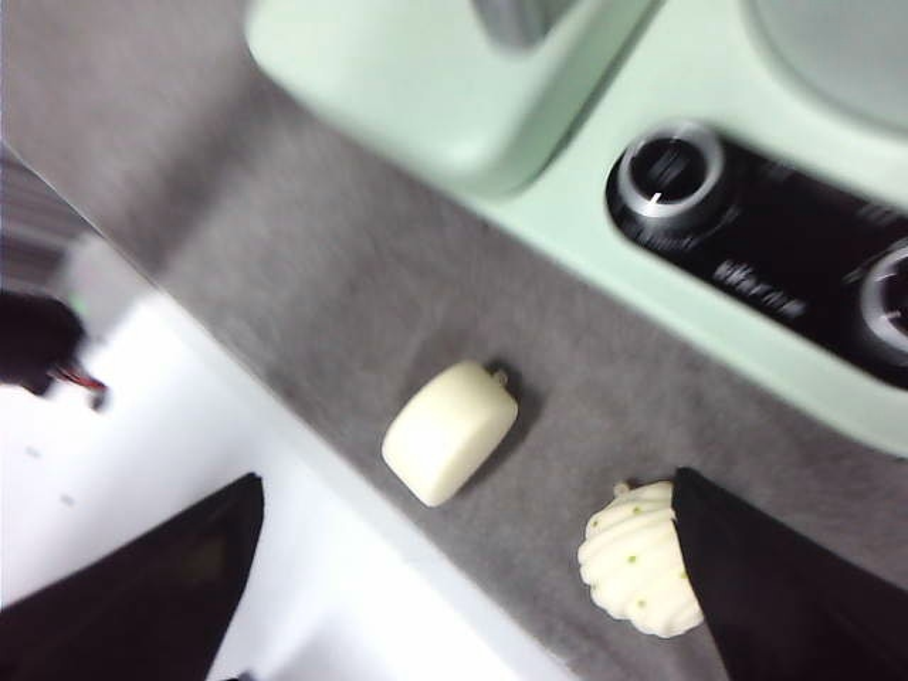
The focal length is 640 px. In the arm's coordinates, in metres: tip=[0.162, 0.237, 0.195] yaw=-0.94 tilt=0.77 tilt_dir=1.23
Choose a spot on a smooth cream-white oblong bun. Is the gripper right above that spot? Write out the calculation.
Smooth cream-white oblong bun: at (450, 432)
Going straight down, the gripper lands at: (646, 496)
Gap right in the picture ≈ -0.078 m
Gap up in the picture ≈ 0.026 m
Picture right, in the arm's axes = (cos(yaw), sin(yaw)) = (cos(-0.94), sin(-0.94)) = (0.590, -0.808)
Picture up, in the arm's axes = (-sin(yaw), cos(yaw)) = (0.808, 0.590)
Move = gap right * picture right + gap up * picture up = -0.078 * (0.590, -0.808) + 0.026 * (0.808, 0.590) = (-0.025, 0.078) m
New position = tip + move = (0.162, 0.237) + (-0.025, 0.078) = (0.137, 0.315) m
Distance to move = sqrt((-0.025)^2 + 0.078^2) = 0.082 m
Lined up (within 0.02 m)? 0.082 >= 0.02, so no
